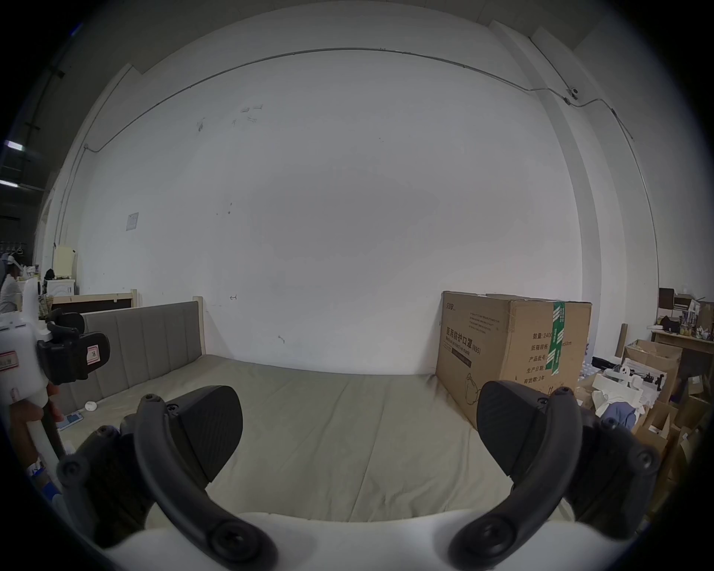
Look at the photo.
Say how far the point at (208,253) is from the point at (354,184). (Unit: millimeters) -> 1053 mm
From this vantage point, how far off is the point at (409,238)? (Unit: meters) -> 1.155 m
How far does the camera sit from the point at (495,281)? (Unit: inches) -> 44.9 in
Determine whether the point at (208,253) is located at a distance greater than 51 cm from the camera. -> yes
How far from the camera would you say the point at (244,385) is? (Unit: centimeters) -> 86.2 cm
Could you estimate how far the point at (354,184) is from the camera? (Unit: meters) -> 1.159 m
